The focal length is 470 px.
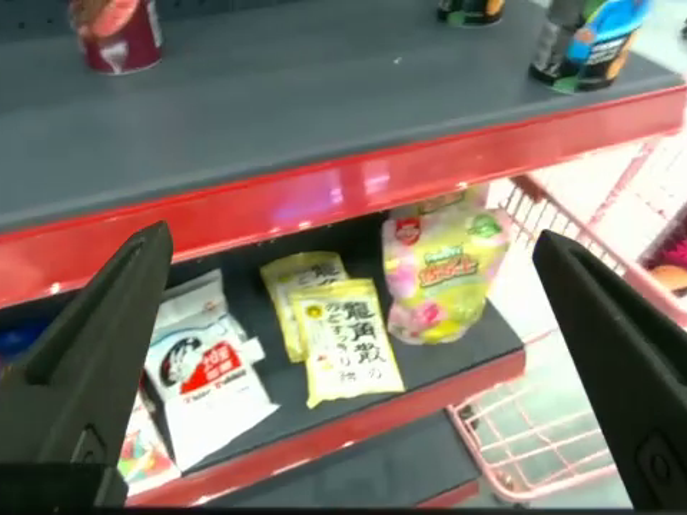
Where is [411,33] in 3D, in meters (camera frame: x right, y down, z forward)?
(0.066, -0.220, 0.470)

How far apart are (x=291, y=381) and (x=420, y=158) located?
1.352 feet

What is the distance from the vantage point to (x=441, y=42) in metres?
0.455

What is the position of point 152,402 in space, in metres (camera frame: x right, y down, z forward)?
(-0.250, 0.190, 0.599)

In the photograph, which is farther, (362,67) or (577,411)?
(577,411)

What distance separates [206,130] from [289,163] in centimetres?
7.4

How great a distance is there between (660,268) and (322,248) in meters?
0.471

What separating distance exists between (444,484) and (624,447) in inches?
37.80

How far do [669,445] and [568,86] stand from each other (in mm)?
360

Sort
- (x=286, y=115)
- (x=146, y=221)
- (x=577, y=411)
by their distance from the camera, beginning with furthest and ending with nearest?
(x=577, y=411), (x=286, y=115), (x=146, y=221)

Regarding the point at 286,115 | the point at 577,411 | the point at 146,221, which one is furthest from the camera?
the point at 577,411

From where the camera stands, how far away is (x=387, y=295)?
0.753 metres

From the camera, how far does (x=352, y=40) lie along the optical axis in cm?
45.4

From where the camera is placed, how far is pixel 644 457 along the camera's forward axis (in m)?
0.090

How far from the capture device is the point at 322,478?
0.933 meters

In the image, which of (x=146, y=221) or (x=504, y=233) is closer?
(x=146, y=221)

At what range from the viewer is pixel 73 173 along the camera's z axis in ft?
0.962

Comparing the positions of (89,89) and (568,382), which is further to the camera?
(568,382)

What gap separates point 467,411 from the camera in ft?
3.550

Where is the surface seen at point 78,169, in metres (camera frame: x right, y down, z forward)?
(-0.172, -0.057, 0.297)

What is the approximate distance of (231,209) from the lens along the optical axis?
295 mm

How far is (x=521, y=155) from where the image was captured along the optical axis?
36.5 centimetres

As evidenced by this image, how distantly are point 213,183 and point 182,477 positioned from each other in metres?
0.426
